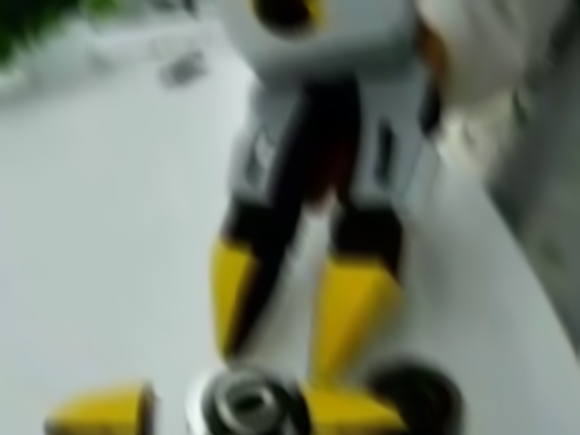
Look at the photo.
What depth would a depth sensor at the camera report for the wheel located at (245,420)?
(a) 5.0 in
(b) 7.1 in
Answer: (a) 5.0 in
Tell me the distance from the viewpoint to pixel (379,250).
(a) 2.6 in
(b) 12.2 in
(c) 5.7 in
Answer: (c) 5.7 in
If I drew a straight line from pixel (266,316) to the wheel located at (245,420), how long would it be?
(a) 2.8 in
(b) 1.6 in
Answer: (a) 2.8 in
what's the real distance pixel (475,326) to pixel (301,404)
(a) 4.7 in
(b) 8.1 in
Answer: (a) 4.7 in
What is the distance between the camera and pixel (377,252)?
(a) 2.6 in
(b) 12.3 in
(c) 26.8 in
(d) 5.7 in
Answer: (d) 5.7 in
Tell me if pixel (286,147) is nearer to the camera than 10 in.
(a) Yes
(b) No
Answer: (a) Yes
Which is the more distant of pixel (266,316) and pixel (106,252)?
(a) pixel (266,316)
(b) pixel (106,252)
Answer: (b) pixel (106,252)
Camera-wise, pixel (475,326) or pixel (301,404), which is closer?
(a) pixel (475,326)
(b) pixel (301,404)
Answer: (b) pixel (301,404)
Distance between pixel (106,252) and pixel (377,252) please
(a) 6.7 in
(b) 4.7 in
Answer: (a) 6.7 in
